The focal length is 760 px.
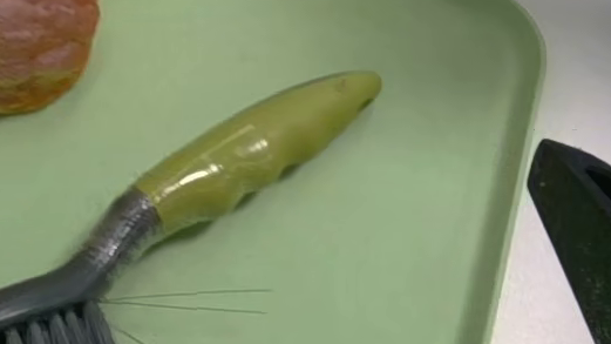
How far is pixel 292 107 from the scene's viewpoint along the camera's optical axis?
286 millimetres

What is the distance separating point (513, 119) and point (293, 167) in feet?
0.338

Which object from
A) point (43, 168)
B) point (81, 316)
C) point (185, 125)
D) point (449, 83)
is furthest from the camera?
point (449, 83)

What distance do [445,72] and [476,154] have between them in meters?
0.041

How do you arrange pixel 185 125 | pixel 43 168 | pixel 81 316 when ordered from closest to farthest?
pixel 81 316
pixel 43 168
pixel 185 125

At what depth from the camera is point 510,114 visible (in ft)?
1.133

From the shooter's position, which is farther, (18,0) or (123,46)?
(123,46)

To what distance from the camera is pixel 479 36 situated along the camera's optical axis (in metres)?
0.360

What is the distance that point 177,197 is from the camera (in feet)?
0.844

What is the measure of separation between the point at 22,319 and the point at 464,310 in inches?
6.49

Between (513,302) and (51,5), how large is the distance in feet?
0.677

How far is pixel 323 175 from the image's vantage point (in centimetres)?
30.8

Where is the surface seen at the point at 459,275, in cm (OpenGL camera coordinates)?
(5.8, -4.0, -30.4)

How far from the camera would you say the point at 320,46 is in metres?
0.337

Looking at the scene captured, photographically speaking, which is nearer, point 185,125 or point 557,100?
point 185,125

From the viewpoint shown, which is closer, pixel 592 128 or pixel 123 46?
pixel 123 46

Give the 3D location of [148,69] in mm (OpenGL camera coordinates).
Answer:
(-66, 42, -310)

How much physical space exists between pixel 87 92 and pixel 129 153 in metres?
0.032

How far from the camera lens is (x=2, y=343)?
21.5cm

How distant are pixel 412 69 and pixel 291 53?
5.4 cm

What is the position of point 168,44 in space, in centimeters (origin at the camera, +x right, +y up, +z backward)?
(-5.9, 5.4, -31.8)

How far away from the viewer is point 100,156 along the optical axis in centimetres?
28.8

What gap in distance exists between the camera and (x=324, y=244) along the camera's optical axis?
0.295 meters
